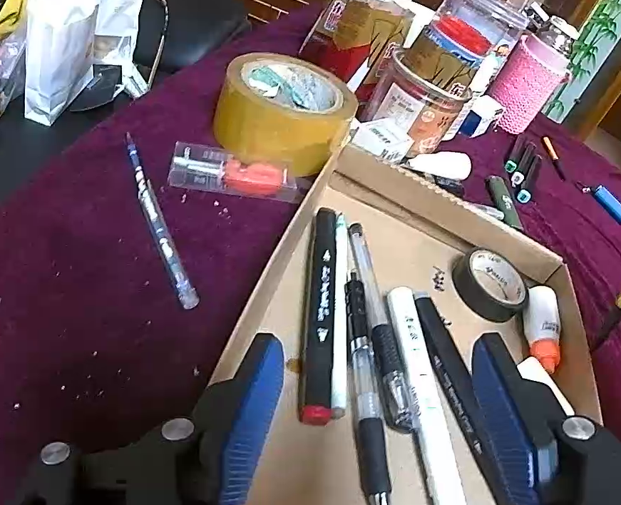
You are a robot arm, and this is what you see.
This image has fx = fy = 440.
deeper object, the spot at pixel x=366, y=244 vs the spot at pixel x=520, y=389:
spot at pixel x=366, y=244
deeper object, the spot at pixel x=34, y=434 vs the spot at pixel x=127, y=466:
spot at pixel x=34, y=434
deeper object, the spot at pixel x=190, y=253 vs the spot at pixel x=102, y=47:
spot at pixel x=102, y=47
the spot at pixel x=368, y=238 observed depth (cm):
30
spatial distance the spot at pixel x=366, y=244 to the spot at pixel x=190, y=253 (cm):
11
